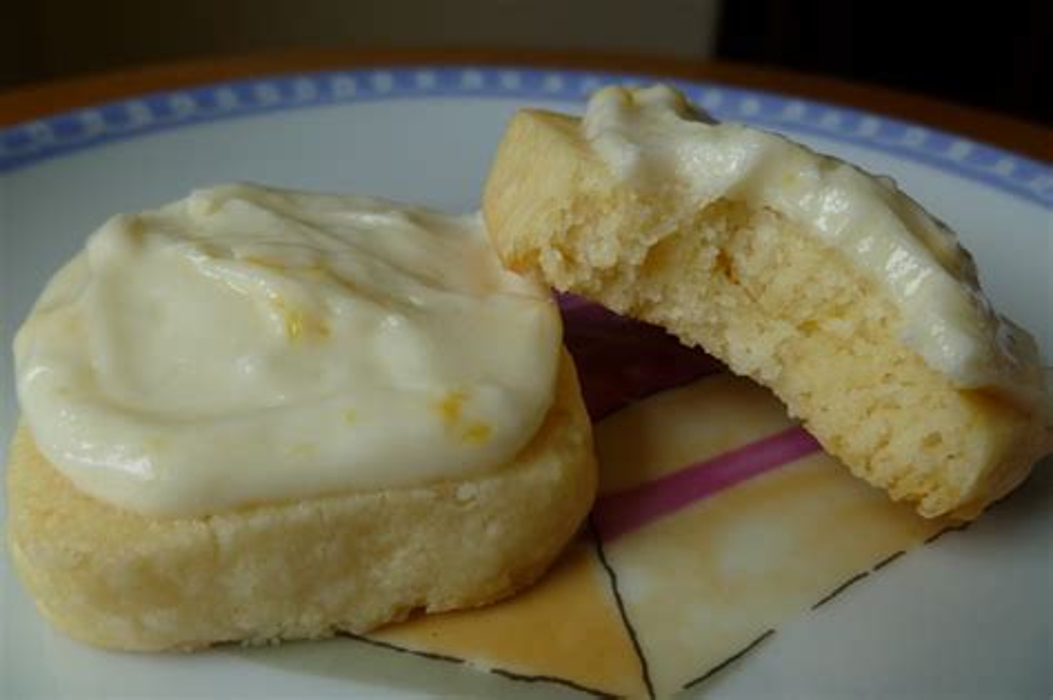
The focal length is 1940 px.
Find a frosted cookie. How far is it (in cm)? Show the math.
Position in the image: (287, 423)
Endpoints: (12, 454), (576, 396)
Span in the image = √((576 - 12)² + (454 - 396)²) = 567 px
Physical span ≈ 5.2 cm
Depth = focal length × physical span / span in the image = 1940 × 5.2 / 567 = 17.8 cm
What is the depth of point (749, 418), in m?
0.21
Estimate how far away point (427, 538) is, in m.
0.18
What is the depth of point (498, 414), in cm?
17.7
